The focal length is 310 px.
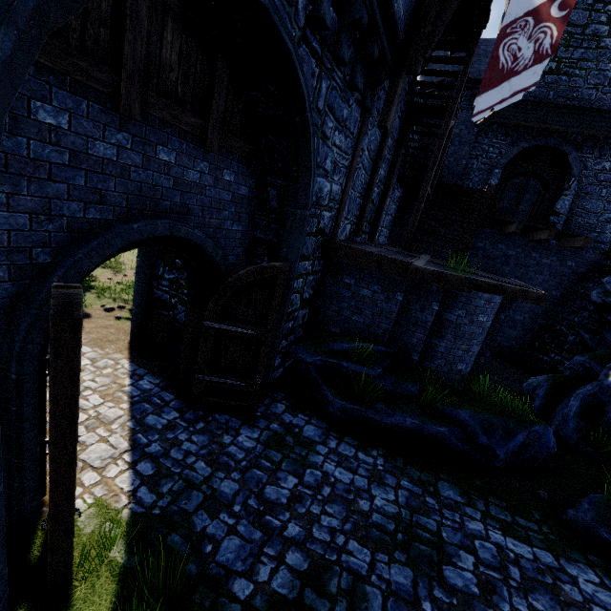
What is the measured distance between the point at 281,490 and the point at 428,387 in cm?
430

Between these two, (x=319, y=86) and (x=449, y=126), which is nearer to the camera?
(x=319, y=86)

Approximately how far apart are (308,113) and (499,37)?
474cm

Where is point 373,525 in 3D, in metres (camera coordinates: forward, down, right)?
(4.73, 3.41, 1.06)

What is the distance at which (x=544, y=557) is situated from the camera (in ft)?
14.9

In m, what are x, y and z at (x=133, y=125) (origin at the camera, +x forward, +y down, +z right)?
(3.62, -2.13, -2.04)

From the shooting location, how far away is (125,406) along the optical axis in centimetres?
621

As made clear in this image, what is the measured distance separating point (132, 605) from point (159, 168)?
525cm

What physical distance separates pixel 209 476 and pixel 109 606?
1.93 metres

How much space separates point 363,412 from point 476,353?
4.55 metres

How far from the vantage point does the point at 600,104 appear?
13.2m

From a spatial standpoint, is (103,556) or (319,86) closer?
(103,556)

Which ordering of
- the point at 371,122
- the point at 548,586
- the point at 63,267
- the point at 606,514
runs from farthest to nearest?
the point at 371,122 → the point at 606,514 → the point at 548,586 → the point at 63,267

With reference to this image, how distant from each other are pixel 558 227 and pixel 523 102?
19.7 ft

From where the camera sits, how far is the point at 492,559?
441 cm

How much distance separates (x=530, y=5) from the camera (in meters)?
5.89

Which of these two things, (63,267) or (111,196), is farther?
(111,196)

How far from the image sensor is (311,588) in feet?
12.4

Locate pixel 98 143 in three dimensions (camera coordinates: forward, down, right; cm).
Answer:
(336, -178, -227)

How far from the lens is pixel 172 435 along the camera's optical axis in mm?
5793

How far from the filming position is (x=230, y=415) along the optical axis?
6695mm

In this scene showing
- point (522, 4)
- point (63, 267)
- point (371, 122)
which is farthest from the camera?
point (371, 122)

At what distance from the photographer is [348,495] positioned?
17.2ft
